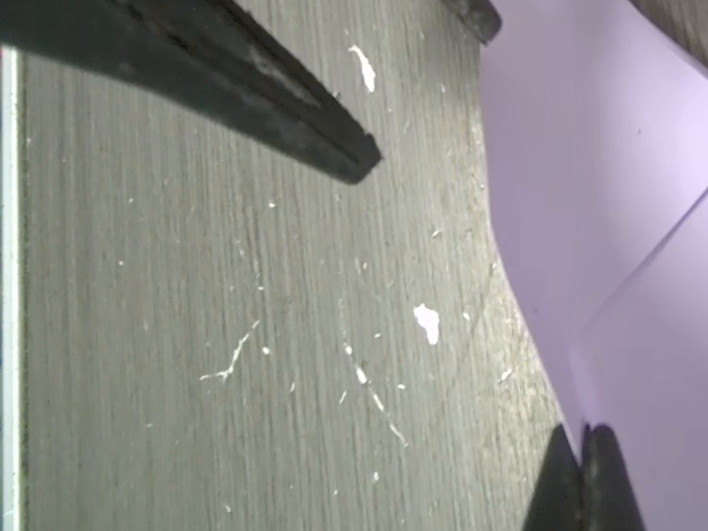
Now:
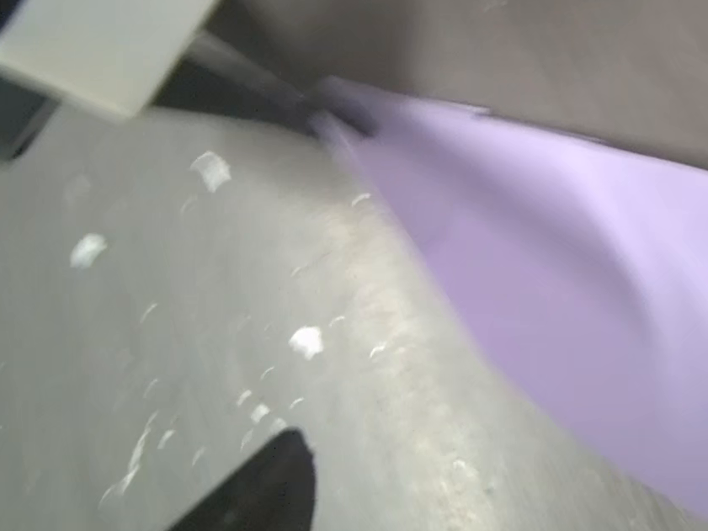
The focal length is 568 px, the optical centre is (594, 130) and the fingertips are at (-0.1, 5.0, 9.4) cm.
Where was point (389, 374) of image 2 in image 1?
[509, 411]
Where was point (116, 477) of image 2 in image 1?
[215, 366]
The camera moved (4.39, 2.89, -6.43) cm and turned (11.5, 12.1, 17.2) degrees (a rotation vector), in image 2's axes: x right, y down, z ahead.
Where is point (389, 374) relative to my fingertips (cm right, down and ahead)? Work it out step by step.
Match in image 1: (509, 411)
Lens distortion: small
Without the rotation = (509, 411) rotated by (-11.5, -12.1, -17.2) degrees = (486, 622)
Disparity in y = 622 - 374 = 248 px
Pixels from centre = 622 - 130 = 492 px
Depth = (focal length * move down - pixels from centre * move ahead) / disparity = (568 * 2.89 - 492 * (-6.43)) / 248 = (1641.52 - (-3163.56)) / 248 = 4805.08 / 248 = 19.4 cm
Right of the camera ~ -7.0 cm
Down from the camera ~ 7.8 cm
Offset = (right, down, depth) - fingertips = (-7.0, 7.8, 19.4) - (-0.1, 5.0, 9.4) = (-6.9, 2.8, 10.0) cm
Is that point where the fingertips would close? no
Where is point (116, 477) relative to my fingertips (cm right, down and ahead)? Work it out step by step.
Match in image 1: (215, 366)
Lens distortion: small
Without the rotation = (215, 366) rotated by (-11.5, -12.1, -17.2) degrees = (76, 746)
Disparity in y = 746 - 477 = 269 px
Pixels from centre = 746 - 130 = 616 px
Depth = (focal length * move down - pixels from centre * move ahead) / disparity = (568 * 2.89 - 616 * (-6.43)) / 269 = (1641.52 - (-3960.88)) / 269 = 5602.4 / 269 = 20.8 cm
Right of the camera ~ -17.5 cm
Down from the camera ~ 11.9 cm
Offset = (right, down, depth) - fingertips = (-17.5, 11.9, 20.8) - (-0.1, 5.0, 9.4) = (-17.4, 6.9, 11.4) cm
Is that point where the fingertips would close? no
